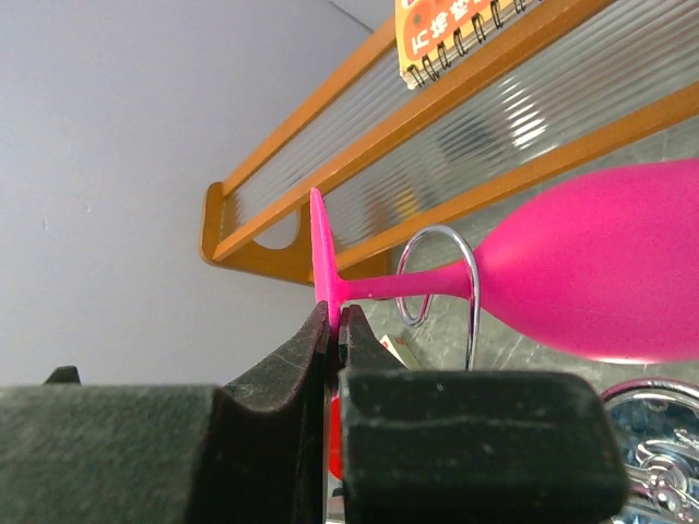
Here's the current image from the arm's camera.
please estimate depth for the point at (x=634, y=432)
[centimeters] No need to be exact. Maybe 37 centimeters.
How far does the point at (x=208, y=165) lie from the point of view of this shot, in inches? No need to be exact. Roughly 25 inches from the viewpoint.
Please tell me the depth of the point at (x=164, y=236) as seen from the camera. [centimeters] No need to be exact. Somewhere near 63 centimeters.
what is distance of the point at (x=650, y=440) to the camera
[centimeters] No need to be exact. The depth is 36 centimeters.
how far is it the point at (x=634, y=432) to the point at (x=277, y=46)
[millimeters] Straight line: 678 millimeters.
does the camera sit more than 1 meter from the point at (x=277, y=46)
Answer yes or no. no
